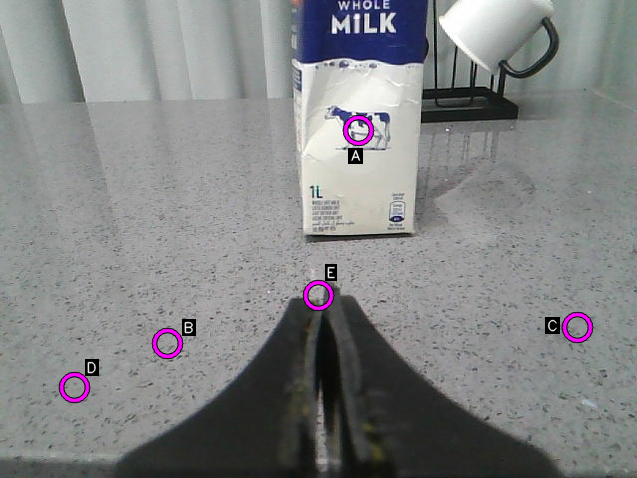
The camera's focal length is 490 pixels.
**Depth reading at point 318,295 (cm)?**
26.9 cm

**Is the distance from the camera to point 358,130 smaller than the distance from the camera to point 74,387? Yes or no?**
No

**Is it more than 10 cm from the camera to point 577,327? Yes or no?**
Yes

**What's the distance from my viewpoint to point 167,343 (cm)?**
23.7 cm

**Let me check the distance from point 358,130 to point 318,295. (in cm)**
9.9 cm

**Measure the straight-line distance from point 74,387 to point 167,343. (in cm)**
4.3 cm

